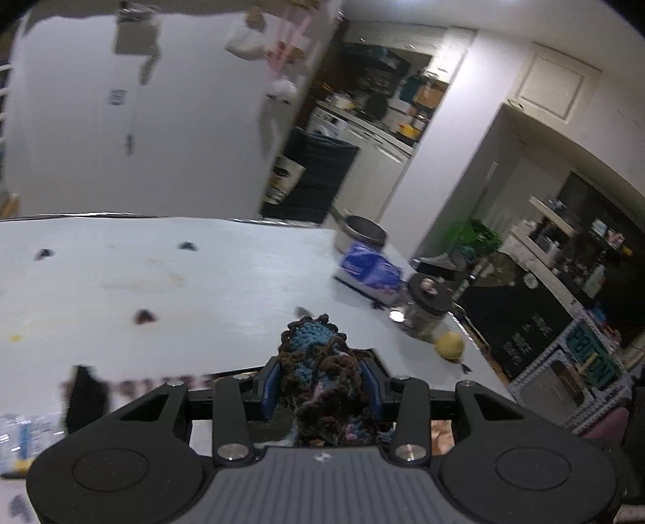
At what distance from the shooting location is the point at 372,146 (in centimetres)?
214.7

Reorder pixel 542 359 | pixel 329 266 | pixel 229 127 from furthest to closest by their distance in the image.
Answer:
1. pixel 542 359
2. pixel 229 127
3. pixel 329 266

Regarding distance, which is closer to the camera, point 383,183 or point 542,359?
point 542,359

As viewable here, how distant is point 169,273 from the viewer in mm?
413

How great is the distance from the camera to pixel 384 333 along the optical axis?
503 millimetres

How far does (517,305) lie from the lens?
1.371 meters

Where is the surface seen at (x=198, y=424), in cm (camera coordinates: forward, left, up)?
(27.2, 12.7, -13.4)

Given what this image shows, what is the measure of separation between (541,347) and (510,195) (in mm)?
1095

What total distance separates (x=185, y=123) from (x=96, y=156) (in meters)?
0.355

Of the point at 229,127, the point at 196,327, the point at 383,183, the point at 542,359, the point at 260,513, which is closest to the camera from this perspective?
the point at 260,513

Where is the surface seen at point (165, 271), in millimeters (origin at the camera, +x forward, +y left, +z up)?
(411, 234, 34)

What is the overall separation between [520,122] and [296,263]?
172.2 cm

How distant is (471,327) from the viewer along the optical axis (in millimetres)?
1611

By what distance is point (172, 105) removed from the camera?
0.791m

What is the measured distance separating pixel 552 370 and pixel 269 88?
1.739m

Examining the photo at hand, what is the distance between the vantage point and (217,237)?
0.521m

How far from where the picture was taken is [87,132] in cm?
68.7

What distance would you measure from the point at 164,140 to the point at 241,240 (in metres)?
0.688

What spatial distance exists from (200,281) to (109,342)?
171 mm

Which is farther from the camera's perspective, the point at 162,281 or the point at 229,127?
the point at 229,127

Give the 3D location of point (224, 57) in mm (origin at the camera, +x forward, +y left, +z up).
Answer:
(740, 324, 797)

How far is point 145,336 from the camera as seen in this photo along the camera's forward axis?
32.0cm

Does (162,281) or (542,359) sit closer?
(162,281)
